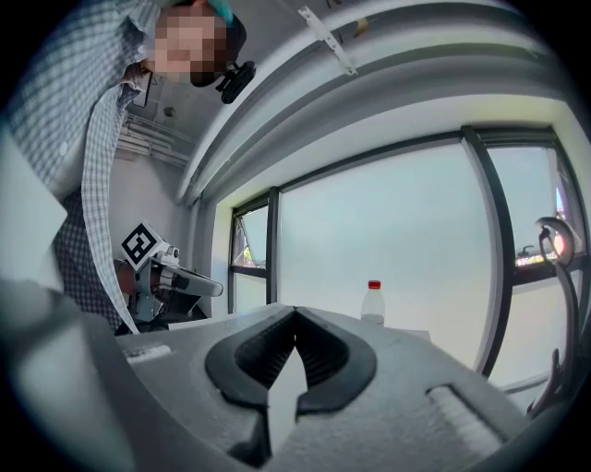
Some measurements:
(1) distance from camera to the bottle? Round it. Reply in plain English.
Solution: 12 inches or so.
